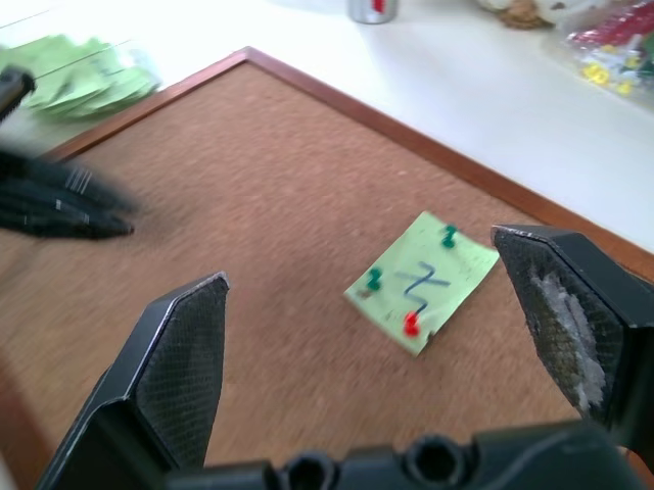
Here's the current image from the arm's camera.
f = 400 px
[request] would the green note seen at (451, 273) be more than 3 cm across
[reply] Yes
[request] Tell me the distance from the viewpoint to the green note seen at (451, 273).
[reply] About 23.1 cm
